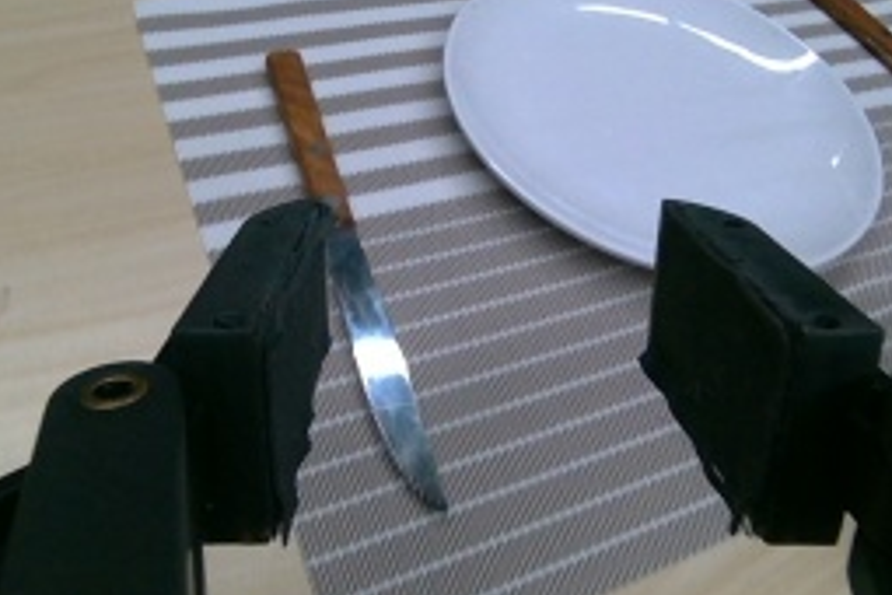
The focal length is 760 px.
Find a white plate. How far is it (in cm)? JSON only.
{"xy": [638, 96], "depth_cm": 36.0}
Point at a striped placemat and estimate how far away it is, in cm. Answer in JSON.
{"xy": [585, 505], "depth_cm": 23.9}
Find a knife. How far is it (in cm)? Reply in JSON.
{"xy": [362, 302], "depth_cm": 26.6}
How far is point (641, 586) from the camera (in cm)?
22.6
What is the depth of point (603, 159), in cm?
32.9
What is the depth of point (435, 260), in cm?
28.7
